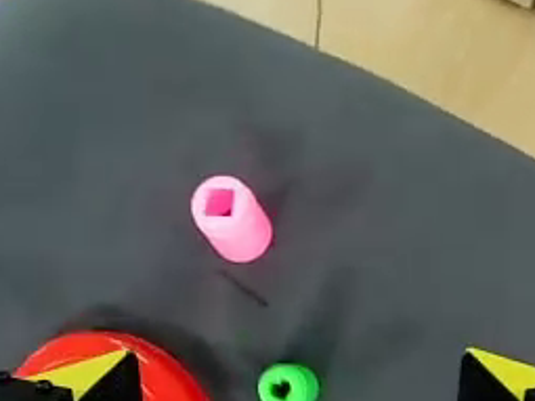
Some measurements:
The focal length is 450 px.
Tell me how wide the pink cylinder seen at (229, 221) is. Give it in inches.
Probably around 1.5 inches.
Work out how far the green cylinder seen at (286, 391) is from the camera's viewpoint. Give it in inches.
Close to 8.4 inches.
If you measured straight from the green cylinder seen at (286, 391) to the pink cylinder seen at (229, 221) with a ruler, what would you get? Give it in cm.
Roughly 9.6 centimeters.
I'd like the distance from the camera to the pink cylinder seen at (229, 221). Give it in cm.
Close to 24.1 centimeters.
